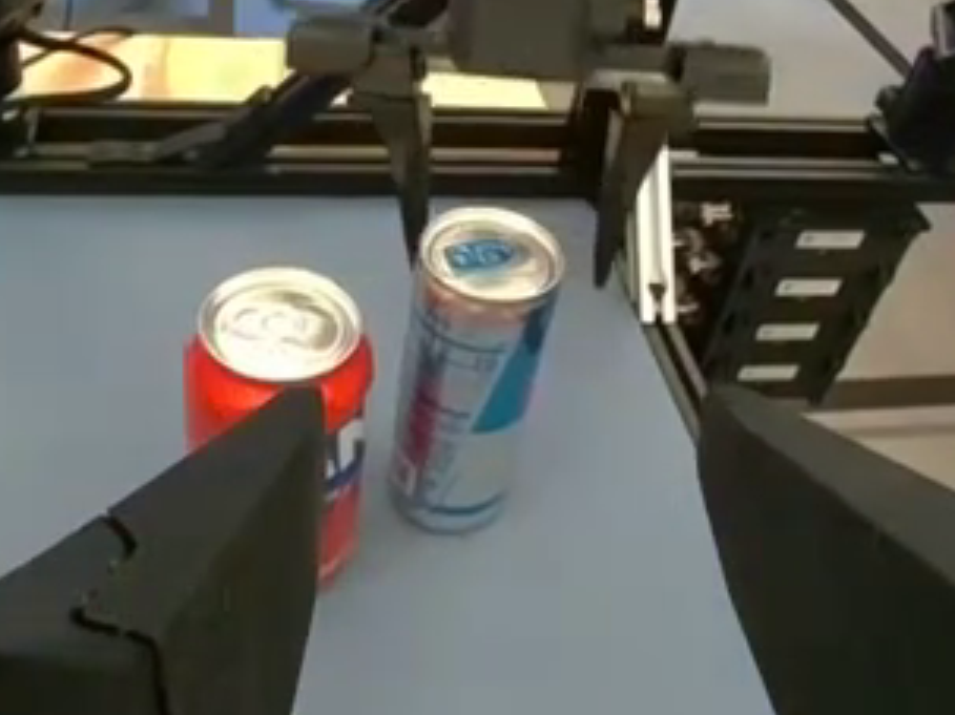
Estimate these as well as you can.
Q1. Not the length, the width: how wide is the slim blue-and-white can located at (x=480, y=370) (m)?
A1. 0.049 m

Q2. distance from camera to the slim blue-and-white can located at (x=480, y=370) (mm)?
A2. 374 mm

